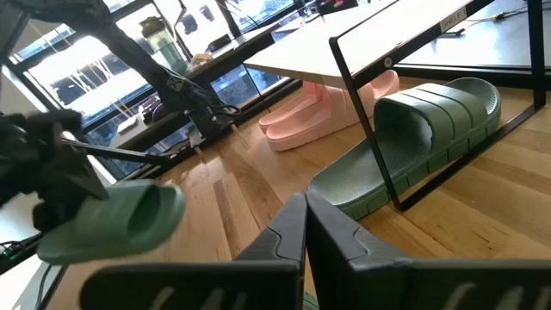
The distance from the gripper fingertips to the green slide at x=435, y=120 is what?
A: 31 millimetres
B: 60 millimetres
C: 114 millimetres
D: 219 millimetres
D
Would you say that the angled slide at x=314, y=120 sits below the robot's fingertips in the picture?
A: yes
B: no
B
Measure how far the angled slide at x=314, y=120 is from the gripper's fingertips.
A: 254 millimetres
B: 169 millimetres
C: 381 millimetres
C
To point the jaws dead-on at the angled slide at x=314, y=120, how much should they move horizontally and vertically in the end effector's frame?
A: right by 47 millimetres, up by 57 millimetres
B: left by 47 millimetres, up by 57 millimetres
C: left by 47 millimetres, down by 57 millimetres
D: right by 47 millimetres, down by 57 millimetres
D
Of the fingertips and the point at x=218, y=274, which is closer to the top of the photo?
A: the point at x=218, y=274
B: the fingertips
B
